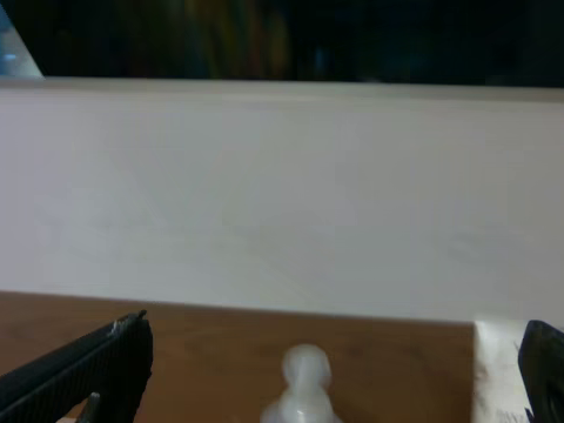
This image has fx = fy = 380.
The distance from the fingertips to the Pantene tube is 23.0 cm.
